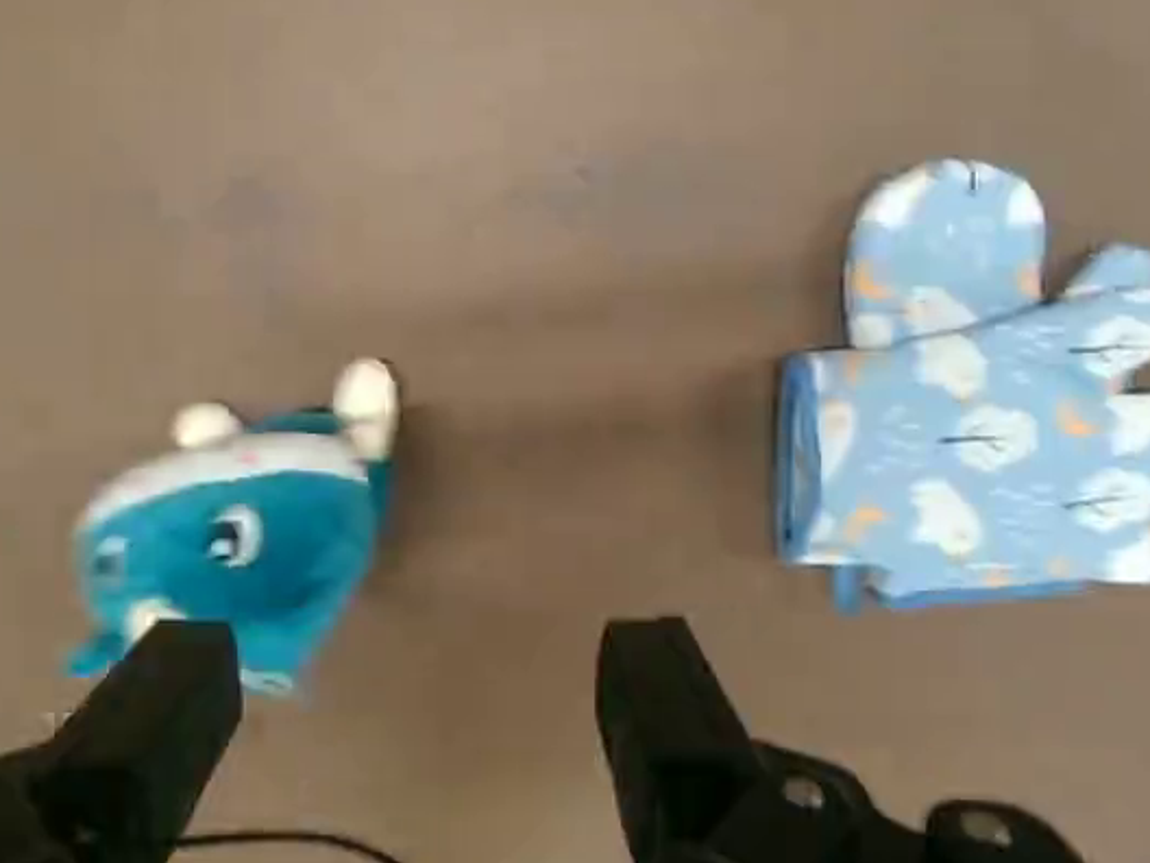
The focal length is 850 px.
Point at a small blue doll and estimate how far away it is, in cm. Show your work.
Pixel: (242, 528)
Edge pixels: (91, 505), (375, 530)
Apparent span = √((375 - 91)² + (530 - 505)²) = 285 px
Physical span ≈ 12.9 cm
Depth = focal length · physical span / apparent span = 850 · 12.9 / 285 = 38.5 cm
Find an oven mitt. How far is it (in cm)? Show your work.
Pixel: (968, 456)
Edge pixels: (972, 164), (972, 598)
Apparent span = 598 - 164 = 434 px
Physical span ≈ 25.9 cm
Depth = focal length · physical span / apparent span = 850 · 25.9 / 434 = 50.7 cm
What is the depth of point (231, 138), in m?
0.486
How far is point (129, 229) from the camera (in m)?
0.501
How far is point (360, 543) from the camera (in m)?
0.393
